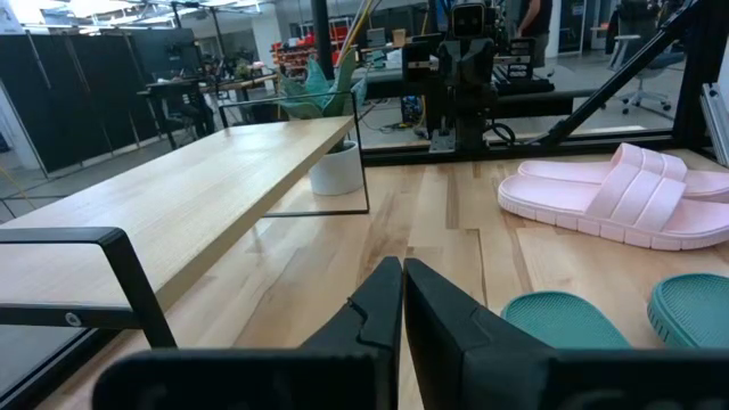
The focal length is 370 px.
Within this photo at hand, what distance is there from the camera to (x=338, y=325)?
6.6cm

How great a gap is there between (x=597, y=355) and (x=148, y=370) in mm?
43

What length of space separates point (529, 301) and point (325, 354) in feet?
0.90

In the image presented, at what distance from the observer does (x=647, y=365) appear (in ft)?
0.11

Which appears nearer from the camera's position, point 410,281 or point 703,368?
point 703,368

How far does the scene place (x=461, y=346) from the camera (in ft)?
0.19

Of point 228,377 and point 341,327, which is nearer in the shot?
point 228,377

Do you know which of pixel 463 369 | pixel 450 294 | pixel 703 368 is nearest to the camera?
pixel 703 368

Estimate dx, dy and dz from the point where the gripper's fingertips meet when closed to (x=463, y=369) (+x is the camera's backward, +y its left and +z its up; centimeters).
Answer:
(5.3, -0.5, -0.6)

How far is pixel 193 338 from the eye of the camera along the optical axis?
13.46 inches

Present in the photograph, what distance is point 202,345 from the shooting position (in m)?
0.33

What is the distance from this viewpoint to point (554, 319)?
0.843 feet

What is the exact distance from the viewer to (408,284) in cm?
9.0

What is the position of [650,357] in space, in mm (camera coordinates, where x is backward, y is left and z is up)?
(-35, -27, -14)

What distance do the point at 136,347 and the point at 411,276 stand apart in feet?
1.16

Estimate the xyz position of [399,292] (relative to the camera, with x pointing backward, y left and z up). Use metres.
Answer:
(-0.080, -0.007, -0.018)

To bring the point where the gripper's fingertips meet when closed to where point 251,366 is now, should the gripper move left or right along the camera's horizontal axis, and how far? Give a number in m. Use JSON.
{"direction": "left", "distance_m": 0.021}

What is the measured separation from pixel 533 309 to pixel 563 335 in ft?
0.09

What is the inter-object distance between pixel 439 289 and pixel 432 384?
1.9 cm

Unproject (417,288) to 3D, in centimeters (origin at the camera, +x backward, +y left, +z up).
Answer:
(-8.4, -1.1, -1.8)

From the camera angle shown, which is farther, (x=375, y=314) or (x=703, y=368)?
(x=375, y=314)

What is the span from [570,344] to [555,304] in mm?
37

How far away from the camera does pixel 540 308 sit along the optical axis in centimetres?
26.6

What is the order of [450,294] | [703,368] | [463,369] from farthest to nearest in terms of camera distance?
[450,294], [463,369], [703,368]

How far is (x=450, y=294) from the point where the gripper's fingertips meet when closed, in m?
0.03

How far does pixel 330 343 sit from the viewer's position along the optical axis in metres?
0.06
